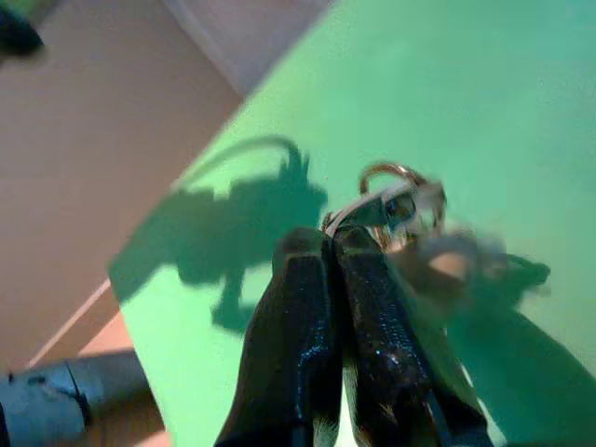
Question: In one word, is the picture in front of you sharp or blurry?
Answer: Blurry

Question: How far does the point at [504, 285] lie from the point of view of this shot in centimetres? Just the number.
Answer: 15.1

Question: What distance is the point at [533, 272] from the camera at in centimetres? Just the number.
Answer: 14.9

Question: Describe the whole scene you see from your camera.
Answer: Two dark gripper fingers reach over a bright green surface, with a small item that has metallic rings and a pale band at their tips. Dark shadows fall across the green surface. Beyond its edge there are plain brownish and grey areas, with a grey cylindrical object at the lower left.

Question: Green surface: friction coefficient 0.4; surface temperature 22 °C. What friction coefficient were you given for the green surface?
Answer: 0.4

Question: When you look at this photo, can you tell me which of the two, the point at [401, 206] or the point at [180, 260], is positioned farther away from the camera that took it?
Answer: point at [180, 260]

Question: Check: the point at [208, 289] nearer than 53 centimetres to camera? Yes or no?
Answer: Yes.

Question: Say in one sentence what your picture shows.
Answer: A dark two-fingered gripper is at a small object with metallic rings over a green surface.

